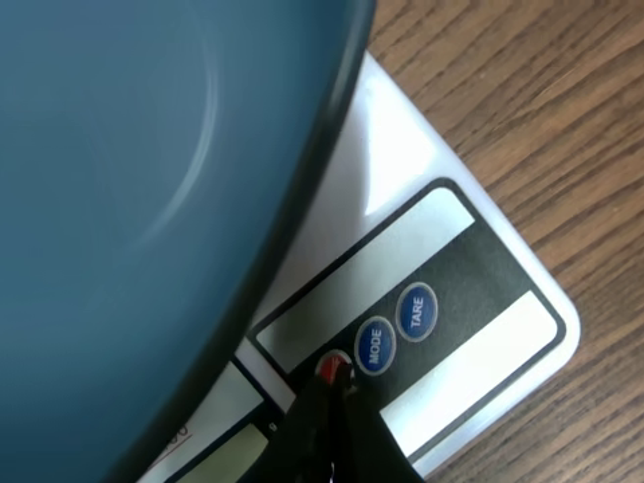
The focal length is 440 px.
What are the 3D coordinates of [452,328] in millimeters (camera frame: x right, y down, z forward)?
(35, 23, 114)

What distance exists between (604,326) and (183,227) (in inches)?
5.00

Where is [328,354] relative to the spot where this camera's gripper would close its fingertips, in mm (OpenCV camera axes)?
(-1, -4, 21)

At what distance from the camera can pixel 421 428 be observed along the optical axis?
116 mm

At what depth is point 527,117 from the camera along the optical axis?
5.17 inches

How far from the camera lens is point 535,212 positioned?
5.12 inches

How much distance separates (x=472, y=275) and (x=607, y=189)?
5.5 cm

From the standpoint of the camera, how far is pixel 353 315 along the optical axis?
0.377ft

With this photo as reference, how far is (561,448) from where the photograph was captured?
0.416ft

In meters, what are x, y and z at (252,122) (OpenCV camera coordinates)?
(-0.019, -0.033, 0.121)

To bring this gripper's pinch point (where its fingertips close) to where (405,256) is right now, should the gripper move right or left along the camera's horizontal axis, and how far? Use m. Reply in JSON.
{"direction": "right", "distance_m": 0.019}

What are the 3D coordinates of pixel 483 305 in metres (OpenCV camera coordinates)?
(0.043, 0.017, 0.114)

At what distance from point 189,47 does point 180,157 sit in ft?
0.11

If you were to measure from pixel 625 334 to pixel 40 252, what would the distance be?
17.4 cm

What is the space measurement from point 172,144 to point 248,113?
0.02m

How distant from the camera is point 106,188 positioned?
127mm

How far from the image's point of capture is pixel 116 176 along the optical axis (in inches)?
5.00

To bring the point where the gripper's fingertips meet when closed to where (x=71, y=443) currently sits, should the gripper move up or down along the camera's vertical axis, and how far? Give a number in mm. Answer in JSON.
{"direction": "down", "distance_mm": 20}

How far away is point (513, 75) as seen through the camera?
132mm

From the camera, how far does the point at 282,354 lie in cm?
11.6

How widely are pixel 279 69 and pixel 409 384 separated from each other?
0.302ft

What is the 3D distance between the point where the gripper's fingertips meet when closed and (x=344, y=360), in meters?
0.02
